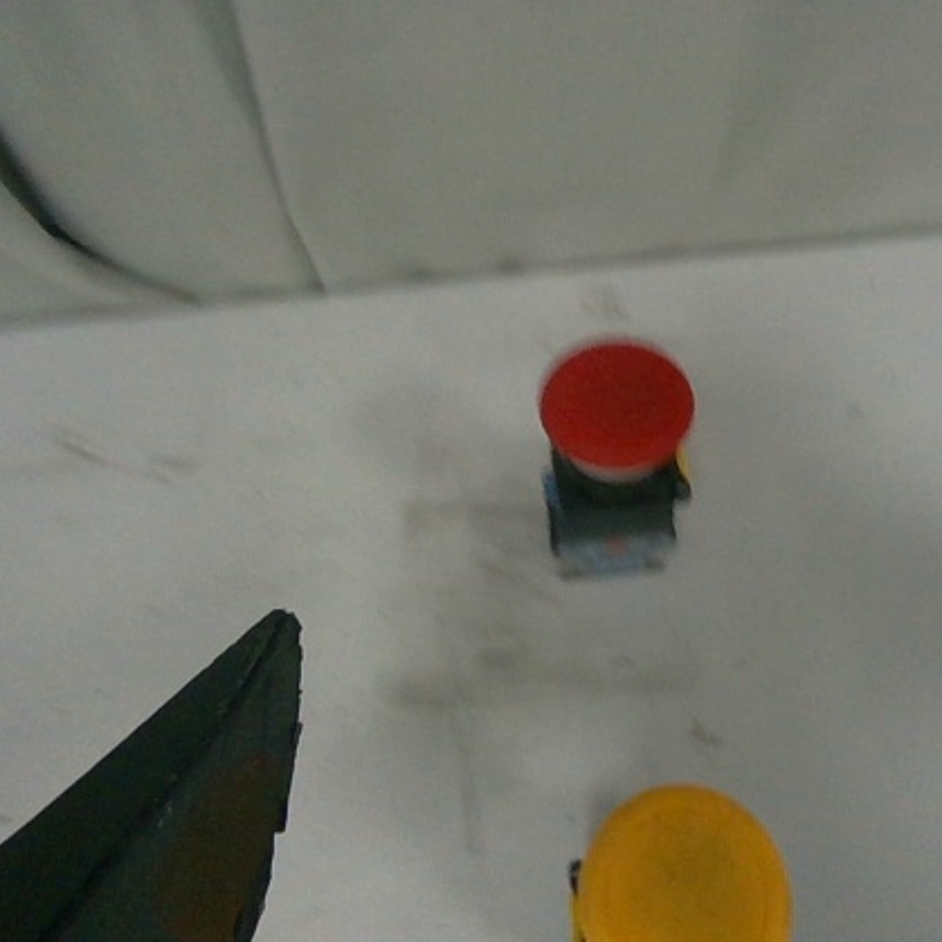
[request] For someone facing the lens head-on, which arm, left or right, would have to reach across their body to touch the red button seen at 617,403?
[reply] Right.
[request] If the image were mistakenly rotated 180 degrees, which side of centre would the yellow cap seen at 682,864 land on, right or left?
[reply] Left.
